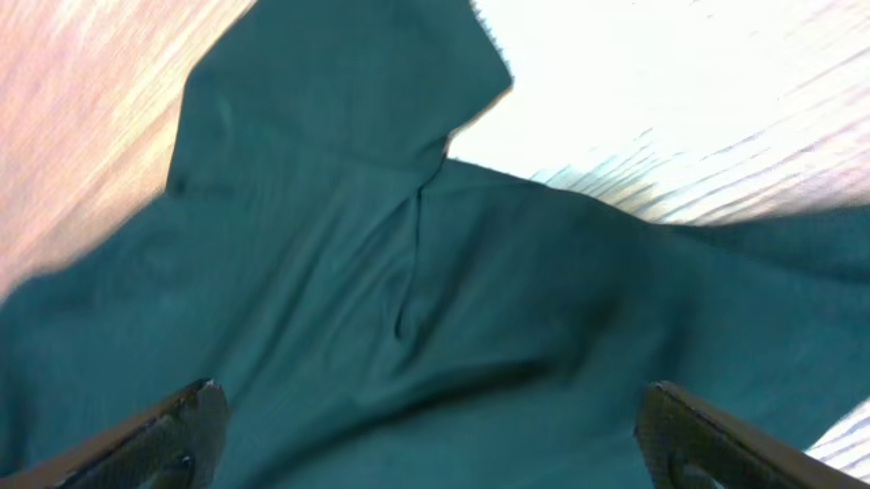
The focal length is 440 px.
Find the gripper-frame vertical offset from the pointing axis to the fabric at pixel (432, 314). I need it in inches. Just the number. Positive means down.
3.0
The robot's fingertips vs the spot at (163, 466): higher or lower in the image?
higher
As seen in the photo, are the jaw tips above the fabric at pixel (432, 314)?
no
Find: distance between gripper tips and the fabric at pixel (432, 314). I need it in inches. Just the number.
6.5
